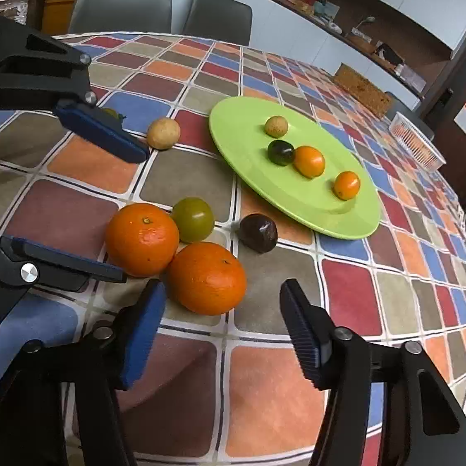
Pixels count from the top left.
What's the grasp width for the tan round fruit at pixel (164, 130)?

~2.8 cm

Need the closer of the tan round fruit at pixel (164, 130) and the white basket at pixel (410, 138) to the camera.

The tan round fruit

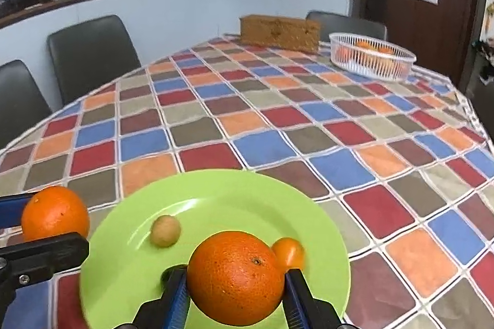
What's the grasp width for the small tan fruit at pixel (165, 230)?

~2.5 cm

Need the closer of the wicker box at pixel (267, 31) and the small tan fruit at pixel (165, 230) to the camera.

The small tan fruit

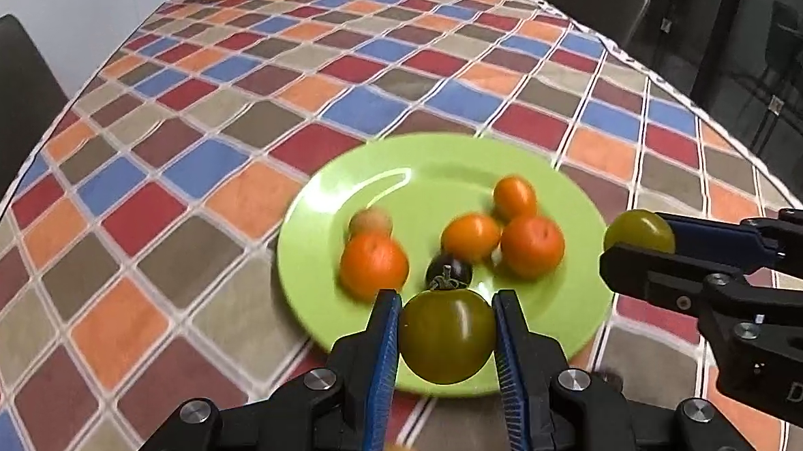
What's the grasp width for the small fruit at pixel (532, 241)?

~4.0 cm

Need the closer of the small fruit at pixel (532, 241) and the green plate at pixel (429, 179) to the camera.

The small fruit

